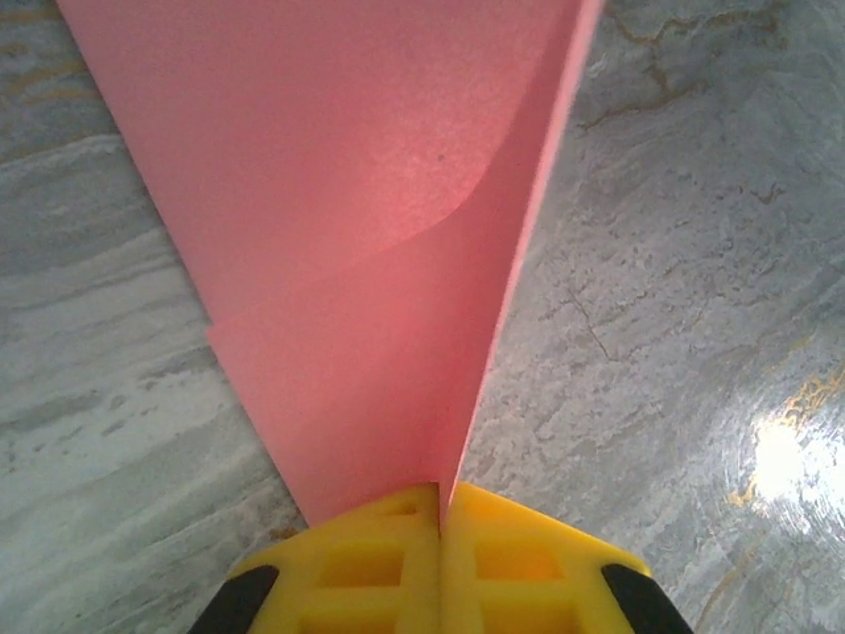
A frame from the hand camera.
> fingers to the paper at (341,157) how far
Use a full sentence.
The Euclidean distance from the gripper fingertips to the paper at (341,157) is 6.7 cm.
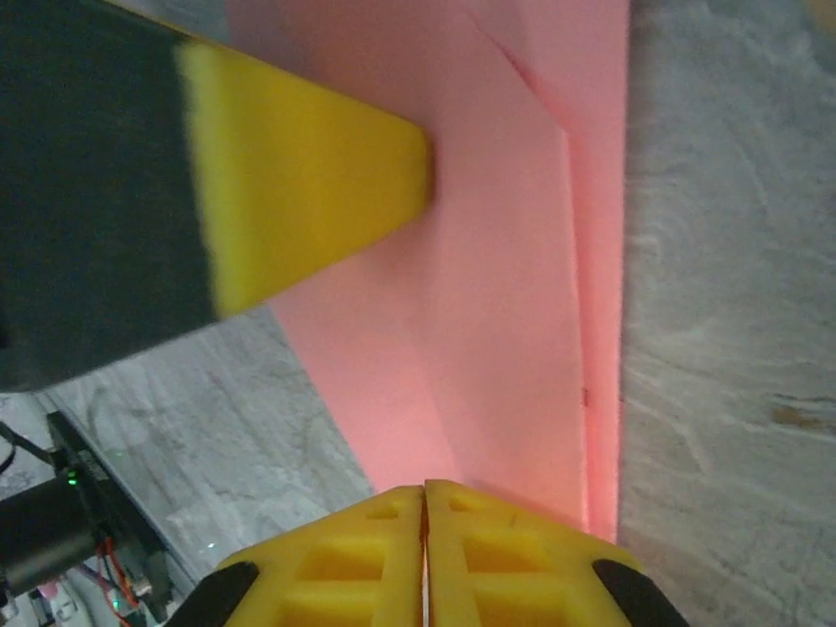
> fingers to the creased salmon paper plane at (457,346) how far
Use a full sentence.
The Euclidean distance from the gripper fingertips to the creased salmon paper plane at (457,346) is 3.0 cm.
